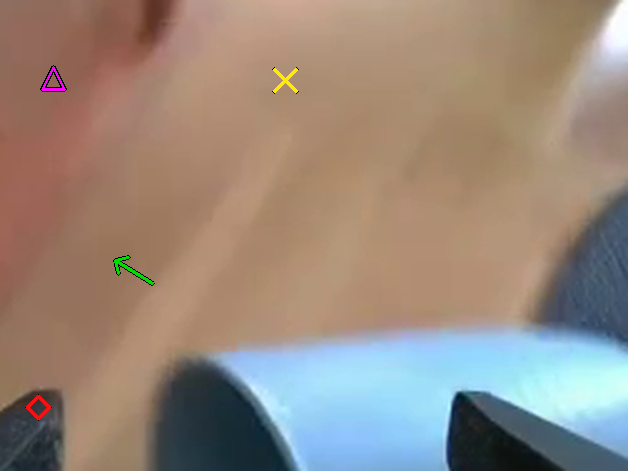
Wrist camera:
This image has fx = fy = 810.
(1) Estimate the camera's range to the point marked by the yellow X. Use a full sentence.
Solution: Measured from the camera, the point marked by the yellow X is 11.4 inches away.
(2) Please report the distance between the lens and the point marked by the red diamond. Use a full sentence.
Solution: The point marked by the red diamond has a depth from the camera of 3.7 inches.
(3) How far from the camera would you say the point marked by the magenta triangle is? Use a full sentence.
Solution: The scene depth at the point marked by the magenta triangle is 7.5 inches.
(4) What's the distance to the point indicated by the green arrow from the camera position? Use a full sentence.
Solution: Measured from the camera, the point indicated by the green arrow is 8.8 inches away.
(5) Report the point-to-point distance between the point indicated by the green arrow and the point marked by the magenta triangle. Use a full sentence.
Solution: The real-world distance between the point indicated by the green arrow and the point marked by the magenta triangle is approximately 2.2 inches.
